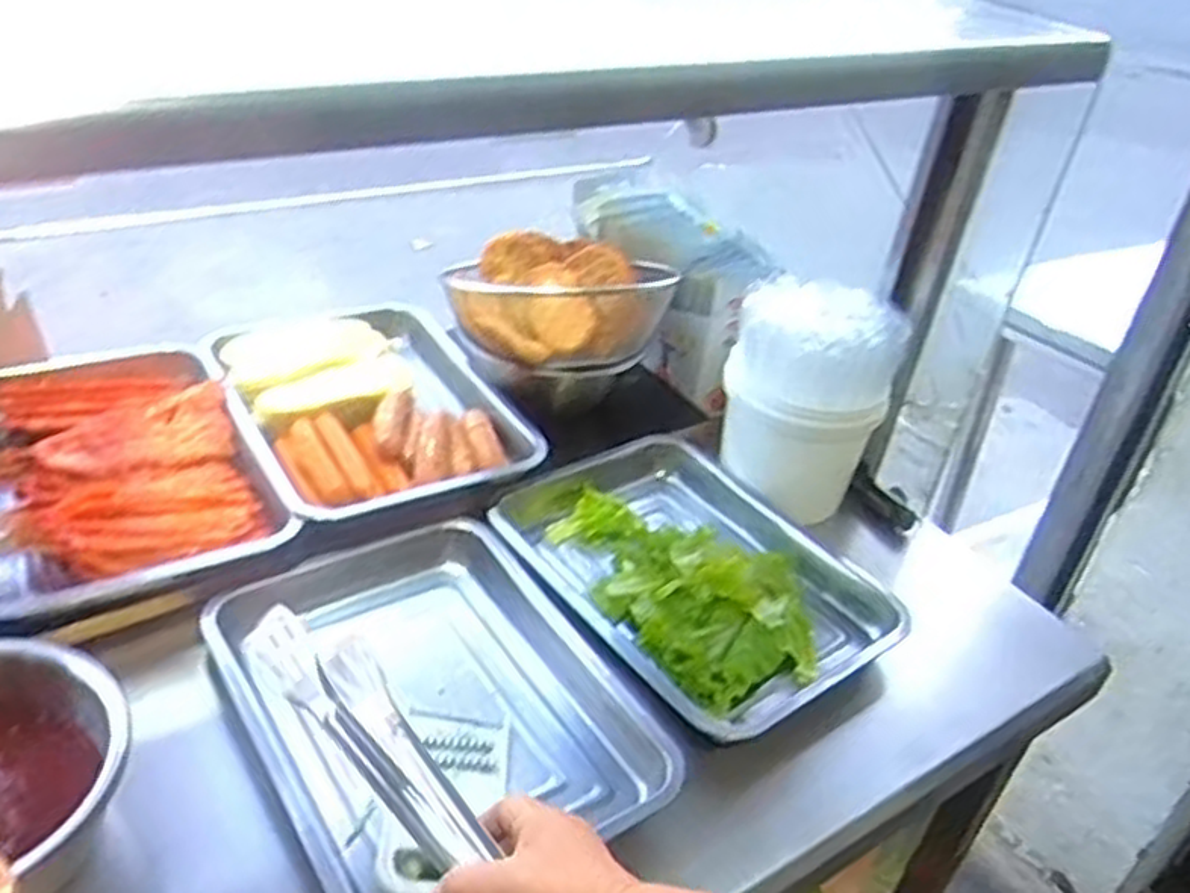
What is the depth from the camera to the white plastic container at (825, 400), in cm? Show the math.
Edges: (860, 288), (790, 520)
True span parallel to the image plane ≈ 24.8 cm
Span in the image = √((860 - 790)² + (520 - 288)²) = 242 px
Focal length ≈ 970 px
Distance = focal length × true span / span in the image = 970 × 24.8 / 242 = 99.4 cm
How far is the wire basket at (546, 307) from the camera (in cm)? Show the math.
Edges: (440, 275), (664, 315)
True span parallel to the image plane ≈ 24.6 cm
Span in the image = √((664 - 440)² + (315 - 275)²) = 228 px
Distance = focal length × true span / span in the image = 970 × 24.6 / 228 = 104.7 cm
